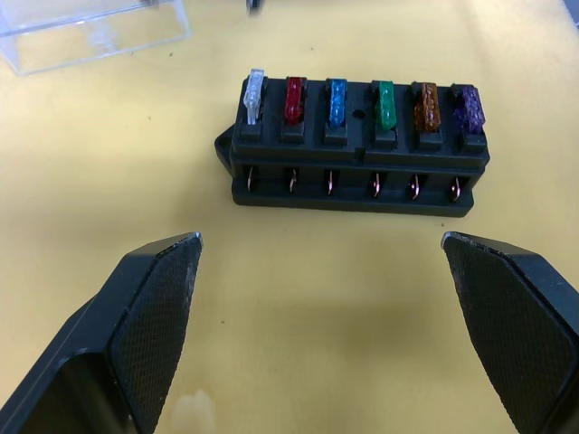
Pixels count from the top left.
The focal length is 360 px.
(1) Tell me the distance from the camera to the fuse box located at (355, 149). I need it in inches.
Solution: 4.9 in.
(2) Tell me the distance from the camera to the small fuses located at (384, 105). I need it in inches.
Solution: 4.9 in.
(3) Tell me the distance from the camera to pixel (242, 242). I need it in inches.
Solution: 5.4 in.
